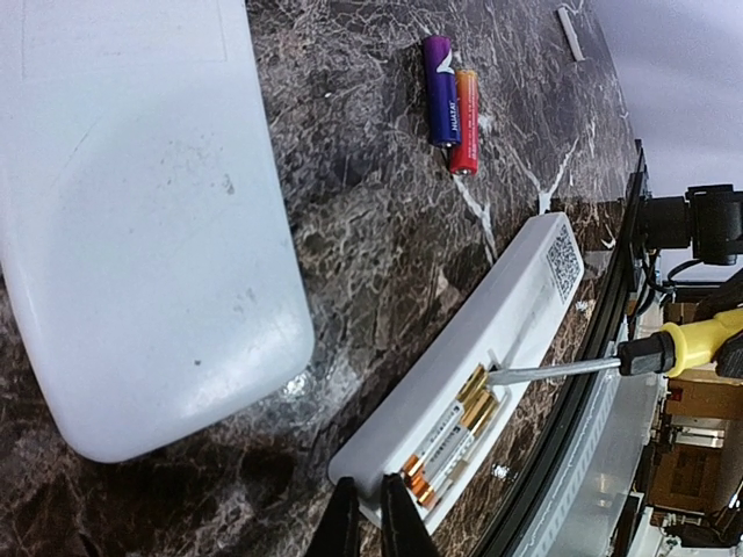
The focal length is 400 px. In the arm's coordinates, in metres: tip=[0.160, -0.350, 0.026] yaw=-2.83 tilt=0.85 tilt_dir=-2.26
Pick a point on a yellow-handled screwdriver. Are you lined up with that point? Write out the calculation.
Yellow-handled screwdriver: at (677, 348)
Where the gripper would land, going straight down: (331, 470)
Offset right in the picture ≈ 0.083 m
Offset up in the picture ≈ 0.029 m
Picture right, in the arm's axes = (cos(yaw), sin(yaw)) = (cos(-2.83), sin(-2.83)) = (-0.952, -0.307)
Picture up, in the arm's axes = (-sin(yaw), cos(yaw)) = (0.307, -0.952)
Move = offset right × picture right + offset up × picture up = 0.083 × (-0.952, -0.307) + 0.029 × (0.307, -0.952) = (-0.070, -0.053) m
New position = tip + move = (0.160, -0.350) + (-0.070, -0.053) = (0.090, -0.403) m
Distance to move = √((-0.070)² + (-0.053)²) = 0.088 m
Lined up (within 0.02 m)? 0.088 ≥ 0.02, so no
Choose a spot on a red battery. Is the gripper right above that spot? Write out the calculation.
Red battery: at (462, 163)
Where the gripper would land, going straight down: (331, 470)
Offset right in the picture ≈ 0.052 m
Offset up in the picture ≈ 0.094 m
Picture right, in the arm's axes = (cos(yaw), sin(yaw)) = (cos(-2.83), sin(-2.83)) = (-0.952, -0.307)
Picture up, in the arm's axes = (-sin(yaw), cos(yaw)) = (0.307, -0.952)
Move = offset right × picture right + offset up × picture up = 0.052 × (-0.952, -0.307) + 0.094 × (0.307, -0.952) = (-0.021, -0.105) m
New position = tip + move = (0.160, -0.350) + (-0.021, -0.105) = (0.139, -0.455) m
Distance to move = √((-0.021)² + (-0.105)²) = 0.107 m
Lined up (within 0.02 m)? 0.107 ≥ 0.02, so no
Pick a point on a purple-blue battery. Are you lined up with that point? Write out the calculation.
Purple-blue battery: at (437, 46)
Where the gripper would land, going straight down: (331, 470)
Offset right in the picture ≈ 0.042 m
Offset up in the picture ≈ 0.137 m
Picture right, in the arm's axes = (cos(yaw), sin(yaw)) = (cos(-2.83), sin(-2.83)) = (-0.952, -0.307)
Picture up, in the arm's axes = (-sin(yaw), cos(yaw)) = (0.307, -0.952)
Move = offset right × picture right + offset up × picture up = 0.042 × (-0.952, -0.307) + 0.137 × (0.307, -0.952) = (0.002, -0.143) m
New position = tip + move = (0.160, -0.350) + (0.002, -0.143) = (0.162, -0.493) m
Distance to move = √(0.002² + (-0.143)²) = 0.143 m
Lined up (within 0.02 m)? 0.143 ≥ 0.02, so no
